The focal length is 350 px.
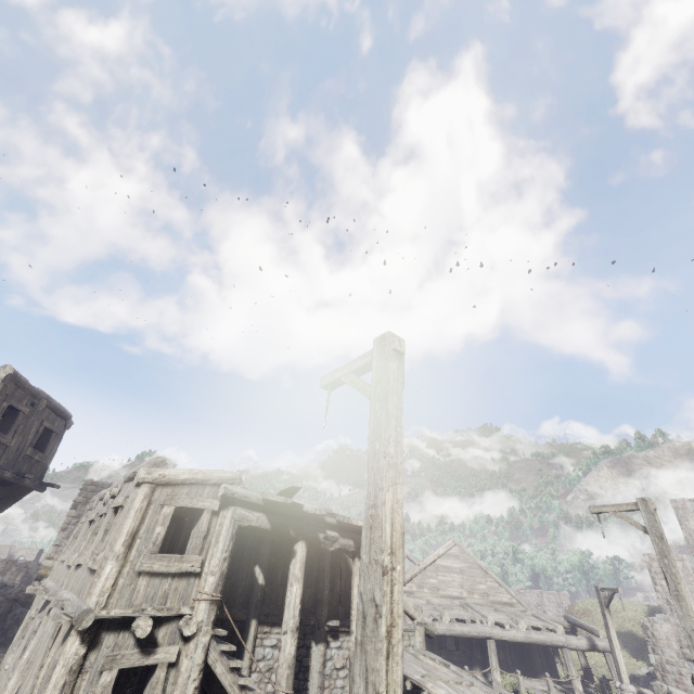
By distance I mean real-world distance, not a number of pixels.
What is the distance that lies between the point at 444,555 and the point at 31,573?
49.3m

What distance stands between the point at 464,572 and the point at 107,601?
1983cm

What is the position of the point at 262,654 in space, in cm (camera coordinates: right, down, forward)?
(-239, 873, 985)

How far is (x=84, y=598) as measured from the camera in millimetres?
7180

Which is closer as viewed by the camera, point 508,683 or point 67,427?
point 67,427

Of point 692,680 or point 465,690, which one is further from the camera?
point 465,690

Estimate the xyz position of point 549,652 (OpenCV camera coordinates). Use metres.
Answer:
(10.96, 16.55, 18.81)

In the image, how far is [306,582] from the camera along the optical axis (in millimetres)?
11469

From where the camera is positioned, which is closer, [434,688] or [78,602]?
[78,602]

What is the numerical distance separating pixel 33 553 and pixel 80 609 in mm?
93663

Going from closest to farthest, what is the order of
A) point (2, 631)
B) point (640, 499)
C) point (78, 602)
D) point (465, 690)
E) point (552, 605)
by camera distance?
point (78, 602)
point (640, 499)
point (465, 690)
point (2, 631)
point (552, 605)

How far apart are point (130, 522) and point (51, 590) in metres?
5.92

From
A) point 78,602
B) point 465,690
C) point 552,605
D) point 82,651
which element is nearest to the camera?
point 82,651

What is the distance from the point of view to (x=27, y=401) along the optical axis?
1327cm

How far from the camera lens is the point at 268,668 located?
9789 mm

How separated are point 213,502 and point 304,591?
5.24 metres

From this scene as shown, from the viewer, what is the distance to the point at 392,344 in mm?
4383

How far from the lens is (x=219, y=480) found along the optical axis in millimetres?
8992

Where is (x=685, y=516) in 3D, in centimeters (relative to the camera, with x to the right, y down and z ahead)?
(3235, 1620, 3312)

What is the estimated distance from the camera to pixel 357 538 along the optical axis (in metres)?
10.8

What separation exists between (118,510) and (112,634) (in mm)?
2412

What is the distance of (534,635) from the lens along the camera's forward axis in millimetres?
17359

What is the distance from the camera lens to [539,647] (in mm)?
19000
